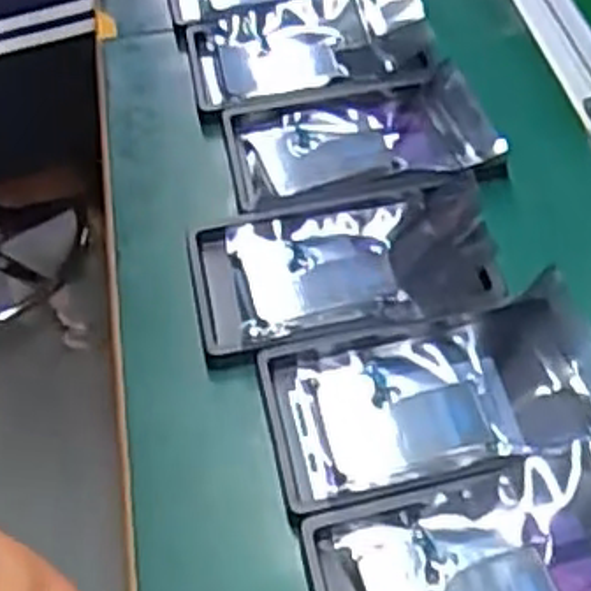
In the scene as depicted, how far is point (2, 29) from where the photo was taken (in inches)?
38.35

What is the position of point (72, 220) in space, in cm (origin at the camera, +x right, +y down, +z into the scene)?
(-31.9, -10.9, 146.9)

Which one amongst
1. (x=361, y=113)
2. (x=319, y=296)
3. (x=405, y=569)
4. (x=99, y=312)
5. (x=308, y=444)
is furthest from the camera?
(x=99, y=312)

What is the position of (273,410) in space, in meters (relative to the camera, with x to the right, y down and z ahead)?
(-0.010, 0.056, 0.509)

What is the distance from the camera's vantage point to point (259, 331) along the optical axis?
530 mm

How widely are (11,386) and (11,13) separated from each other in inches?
25.58

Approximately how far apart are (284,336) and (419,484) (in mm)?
106

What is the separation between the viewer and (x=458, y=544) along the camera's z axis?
0.46 m

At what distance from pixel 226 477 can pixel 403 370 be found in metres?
0.10

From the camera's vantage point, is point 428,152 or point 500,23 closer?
point 428,152

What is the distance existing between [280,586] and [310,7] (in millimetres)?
405

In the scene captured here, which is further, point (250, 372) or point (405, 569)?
point (250, 372)

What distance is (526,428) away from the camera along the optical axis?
485mm

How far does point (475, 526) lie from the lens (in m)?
0.46

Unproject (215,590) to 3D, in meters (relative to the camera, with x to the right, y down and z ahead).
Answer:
(-0.034, 0.124, 0.451)

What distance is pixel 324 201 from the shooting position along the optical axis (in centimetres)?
58.8

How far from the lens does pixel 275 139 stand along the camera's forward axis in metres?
0.63

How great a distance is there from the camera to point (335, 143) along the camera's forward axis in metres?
0.63

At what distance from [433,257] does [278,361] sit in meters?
0.10

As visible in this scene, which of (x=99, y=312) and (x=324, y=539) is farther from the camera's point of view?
(x=99, y=312)

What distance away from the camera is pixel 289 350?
1.713ft

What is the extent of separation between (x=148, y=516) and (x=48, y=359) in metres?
1.01

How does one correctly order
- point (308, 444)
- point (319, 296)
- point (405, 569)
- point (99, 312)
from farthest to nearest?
1. point (99, 312)
2. point (319, 296)
3. point (308, 444)
4. point (405, 569)
